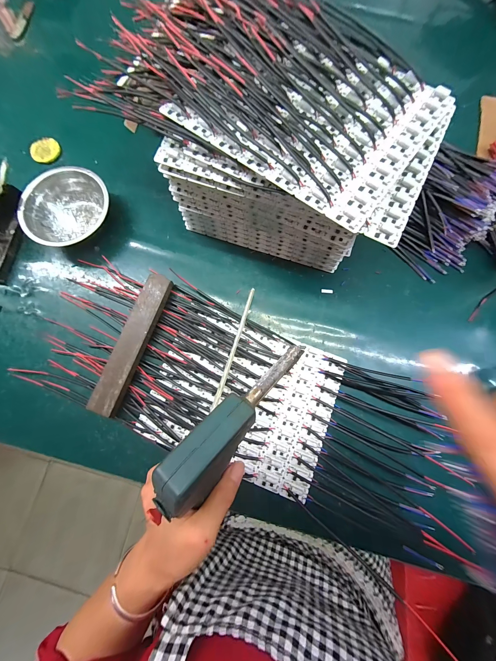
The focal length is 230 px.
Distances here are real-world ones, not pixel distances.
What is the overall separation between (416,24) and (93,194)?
82.0 centimetres

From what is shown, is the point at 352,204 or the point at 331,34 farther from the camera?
the point at 331,34

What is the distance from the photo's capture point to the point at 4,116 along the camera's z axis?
415 mm

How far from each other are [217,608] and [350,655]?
104mm

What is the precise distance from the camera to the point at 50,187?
359 millimetres

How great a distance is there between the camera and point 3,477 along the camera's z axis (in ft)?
2.90

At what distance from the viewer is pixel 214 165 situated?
0.821ft

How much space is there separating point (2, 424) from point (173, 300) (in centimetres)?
27.4

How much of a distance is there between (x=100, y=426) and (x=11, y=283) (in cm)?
26.0

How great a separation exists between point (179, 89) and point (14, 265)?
1.137 feet

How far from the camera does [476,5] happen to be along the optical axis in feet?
1.56

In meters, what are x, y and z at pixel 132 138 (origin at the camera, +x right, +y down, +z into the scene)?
(-0.190, -0.316, 0.383)

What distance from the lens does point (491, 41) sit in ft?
1.55

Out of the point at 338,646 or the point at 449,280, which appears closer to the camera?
the point at 338,646

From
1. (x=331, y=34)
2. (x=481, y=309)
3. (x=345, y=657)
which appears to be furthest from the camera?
(x=481, y=309)

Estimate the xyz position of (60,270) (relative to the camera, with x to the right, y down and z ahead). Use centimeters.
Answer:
(-28.8, -9.3, 35.8)

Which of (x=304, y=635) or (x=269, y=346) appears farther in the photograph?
(x=269, y=346)

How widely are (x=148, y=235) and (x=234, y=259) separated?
0.14m

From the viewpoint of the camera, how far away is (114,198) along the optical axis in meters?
0.38

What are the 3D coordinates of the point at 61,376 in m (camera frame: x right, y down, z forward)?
(-0.261, 0.064, 0.325)

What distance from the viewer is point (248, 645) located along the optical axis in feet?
0.55

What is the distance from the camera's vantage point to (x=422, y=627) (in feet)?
1.53

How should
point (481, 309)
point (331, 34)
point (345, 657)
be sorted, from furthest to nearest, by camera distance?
1. point (481, 309)
2. point (331, 34)
3. point (345, 657)
